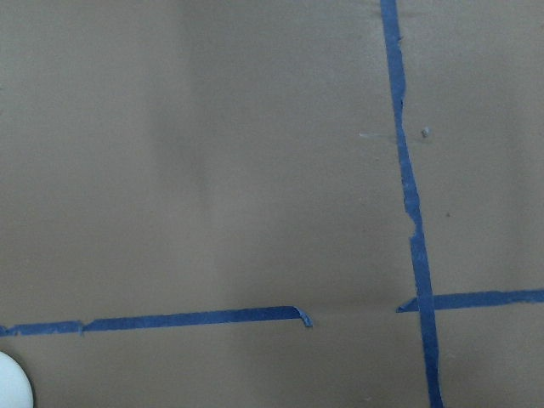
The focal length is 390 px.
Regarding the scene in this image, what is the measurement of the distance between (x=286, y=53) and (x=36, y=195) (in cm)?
23.6

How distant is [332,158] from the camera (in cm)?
27.8

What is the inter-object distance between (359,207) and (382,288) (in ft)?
0.19

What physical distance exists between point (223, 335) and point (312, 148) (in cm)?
15.6

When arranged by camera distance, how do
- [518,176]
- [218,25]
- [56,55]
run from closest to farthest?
1. [518,176]
2. [218,25]
3. [56,55]

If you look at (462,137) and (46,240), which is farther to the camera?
(46,240)

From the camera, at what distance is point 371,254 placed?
0.27 metres

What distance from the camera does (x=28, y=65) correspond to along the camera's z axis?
32.9 cm

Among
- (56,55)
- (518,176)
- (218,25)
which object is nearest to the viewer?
(518,176)

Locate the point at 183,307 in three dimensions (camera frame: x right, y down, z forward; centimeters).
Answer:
(-7.0, 8.1, 30.6)

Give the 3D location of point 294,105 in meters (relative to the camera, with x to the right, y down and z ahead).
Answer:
(0.015, -0.070, 0.283)

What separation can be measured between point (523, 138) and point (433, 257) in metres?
0.10

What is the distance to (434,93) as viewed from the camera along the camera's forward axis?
0.860ft

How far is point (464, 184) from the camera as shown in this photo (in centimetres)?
26.0

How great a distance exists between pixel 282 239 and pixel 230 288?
0.06 metres

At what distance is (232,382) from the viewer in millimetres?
299

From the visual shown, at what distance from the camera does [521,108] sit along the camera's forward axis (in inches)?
9.91

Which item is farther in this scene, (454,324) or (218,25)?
(218,25)

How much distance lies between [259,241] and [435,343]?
0.14m

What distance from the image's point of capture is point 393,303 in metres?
0.27

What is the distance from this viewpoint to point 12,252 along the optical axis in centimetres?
33.8

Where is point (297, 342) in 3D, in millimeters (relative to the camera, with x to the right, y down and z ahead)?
(18, 102, 287)
